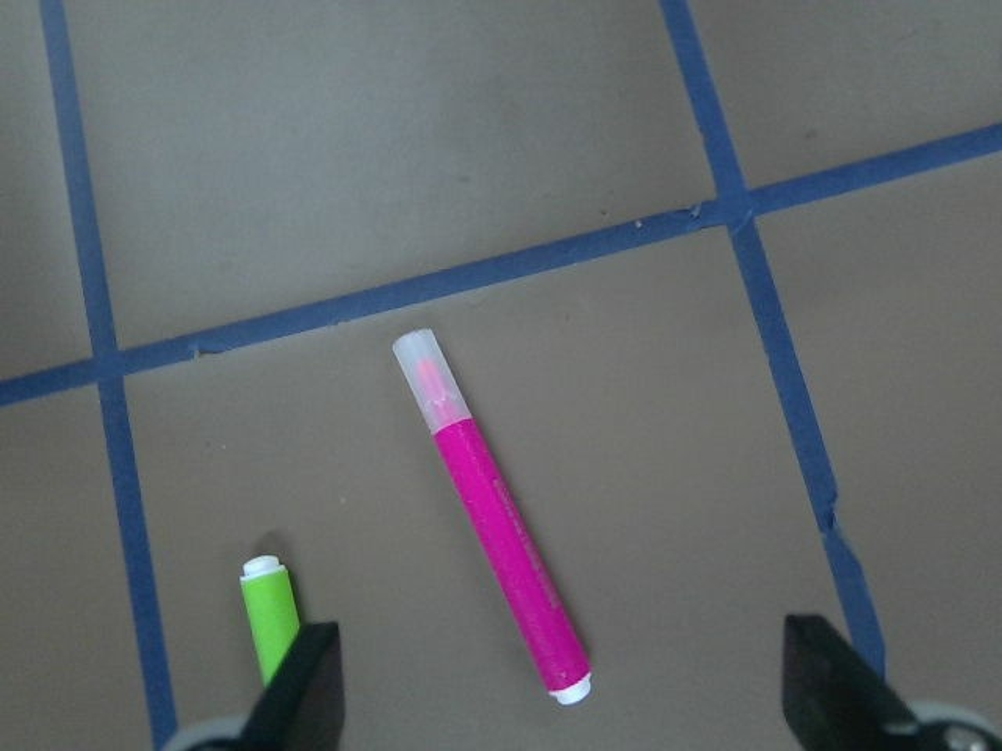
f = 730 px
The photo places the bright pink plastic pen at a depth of 23.8 cm.
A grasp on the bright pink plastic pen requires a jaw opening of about 1.5 cm.
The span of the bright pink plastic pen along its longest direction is 13.5 cm.
